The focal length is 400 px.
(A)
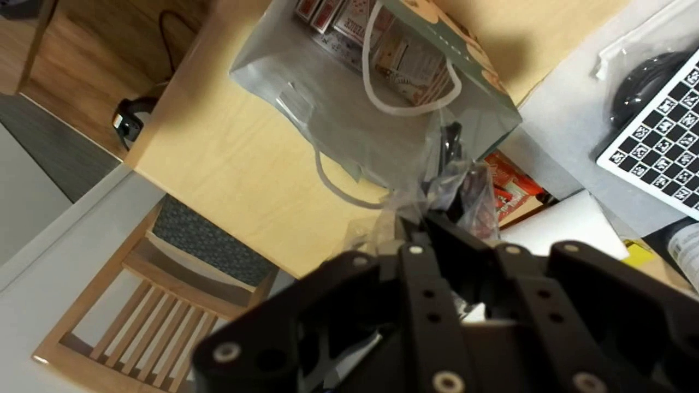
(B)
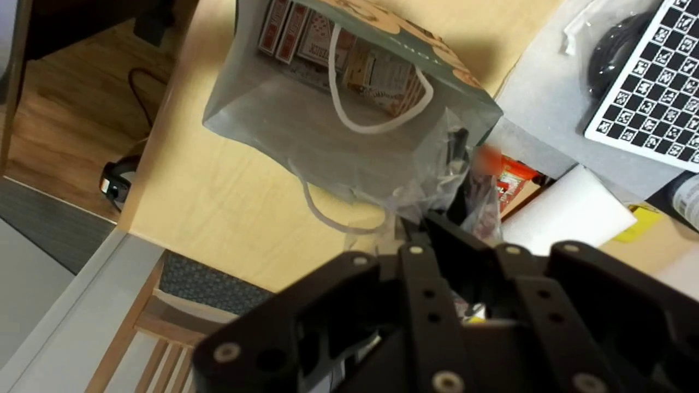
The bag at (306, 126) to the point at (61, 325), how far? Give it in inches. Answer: roughly 47.7 inches
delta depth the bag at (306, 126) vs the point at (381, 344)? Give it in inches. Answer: roughly 12.2 inches
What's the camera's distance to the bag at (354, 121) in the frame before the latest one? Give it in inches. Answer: roughly 16.0 inches
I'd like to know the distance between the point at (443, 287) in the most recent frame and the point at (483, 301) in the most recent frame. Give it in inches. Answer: roughly 0.5 inches
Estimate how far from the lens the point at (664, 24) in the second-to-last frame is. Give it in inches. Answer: roughly 18.6 inches
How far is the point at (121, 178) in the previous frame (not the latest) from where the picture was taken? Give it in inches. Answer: roughly 58.0 inches
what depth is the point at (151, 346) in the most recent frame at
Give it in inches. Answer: roughly 49.2 inches
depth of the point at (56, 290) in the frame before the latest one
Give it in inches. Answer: roughly 45.0 inches
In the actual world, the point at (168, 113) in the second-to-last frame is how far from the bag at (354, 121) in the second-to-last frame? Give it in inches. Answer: roughly 15.4 inches
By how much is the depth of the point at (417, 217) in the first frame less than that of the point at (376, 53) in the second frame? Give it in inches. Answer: 13.1 inches
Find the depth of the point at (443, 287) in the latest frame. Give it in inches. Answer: roughly 4.0 inches
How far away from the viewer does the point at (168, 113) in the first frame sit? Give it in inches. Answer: roughly 25.6 inches
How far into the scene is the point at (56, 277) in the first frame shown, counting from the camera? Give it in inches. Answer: roughly 45.7 inches
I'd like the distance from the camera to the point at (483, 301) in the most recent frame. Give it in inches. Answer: roughly 4.1 inches
